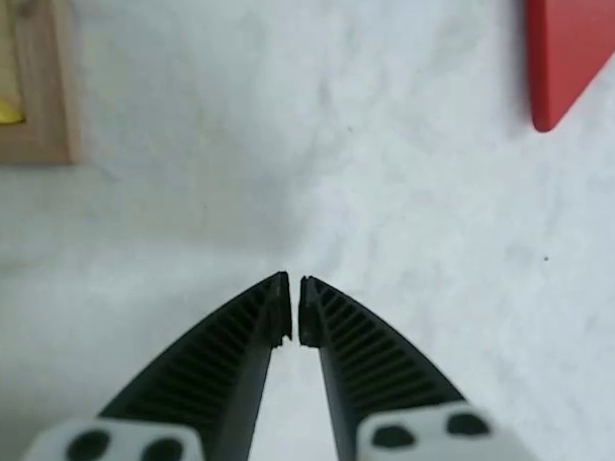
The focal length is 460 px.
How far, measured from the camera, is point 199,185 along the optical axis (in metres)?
0.135

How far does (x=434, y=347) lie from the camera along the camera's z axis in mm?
155

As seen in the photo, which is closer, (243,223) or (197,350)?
(197,350)

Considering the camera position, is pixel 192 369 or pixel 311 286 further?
pixel 311 286

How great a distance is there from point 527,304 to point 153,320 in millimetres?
121

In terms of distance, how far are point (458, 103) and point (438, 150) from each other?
0.014m

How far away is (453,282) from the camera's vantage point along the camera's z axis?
0.482 ft

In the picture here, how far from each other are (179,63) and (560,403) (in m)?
0.168

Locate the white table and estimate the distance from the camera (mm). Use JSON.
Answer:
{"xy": [371, 156], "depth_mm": 133}

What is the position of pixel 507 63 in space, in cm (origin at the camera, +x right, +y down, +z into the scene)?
(5.5, -4.6, 12.6)

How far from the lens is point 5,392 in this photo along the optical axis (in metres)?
0.156

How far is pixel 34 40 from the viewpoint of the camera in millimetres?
122

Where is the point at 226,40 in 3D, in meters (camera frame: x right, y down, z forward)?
(-0.022, -0.051, 0.123)

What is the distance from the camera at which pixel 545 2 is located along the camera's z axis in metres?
0.112

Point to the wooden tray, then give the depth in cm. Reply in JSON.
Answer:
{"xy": [49, 96], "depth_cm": 12.6}

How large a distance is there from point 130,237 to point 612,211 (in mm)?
147

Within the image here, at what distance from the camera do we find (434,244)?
0.143 m

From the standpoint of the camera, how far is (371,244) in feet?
0.466
